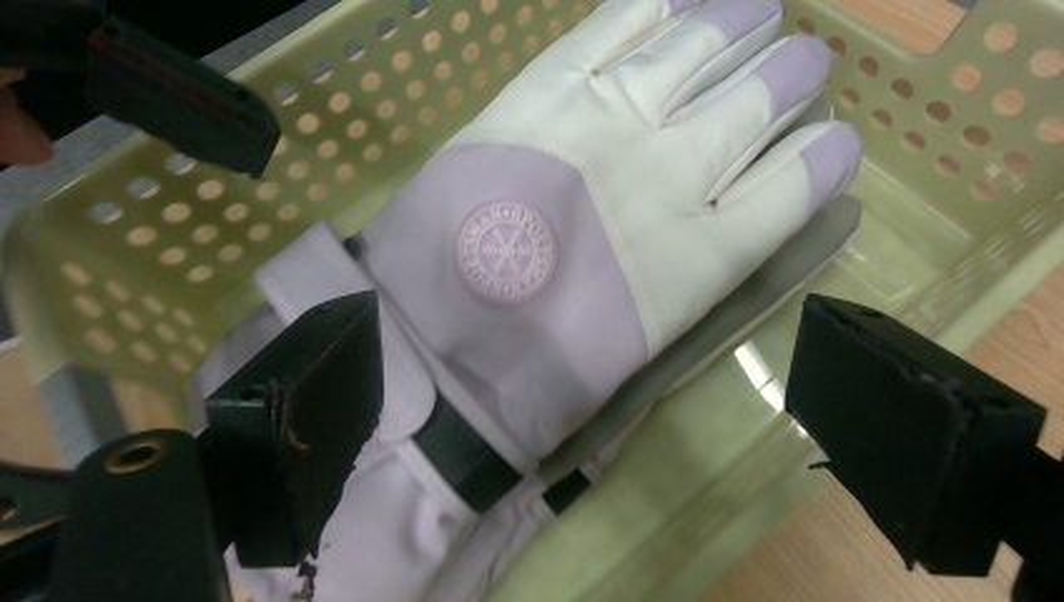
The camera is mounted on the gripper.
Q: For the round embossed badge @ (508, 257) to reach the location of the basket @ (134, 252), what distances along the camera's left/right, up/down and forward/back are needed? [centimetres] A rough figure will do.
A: 14 cm to the left, 1 cm up, 5 cm forward
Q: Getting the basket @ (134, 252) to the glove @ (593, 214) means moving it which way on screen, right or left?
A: right
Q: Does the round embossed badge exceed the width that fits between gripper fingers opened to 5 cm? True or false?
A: false
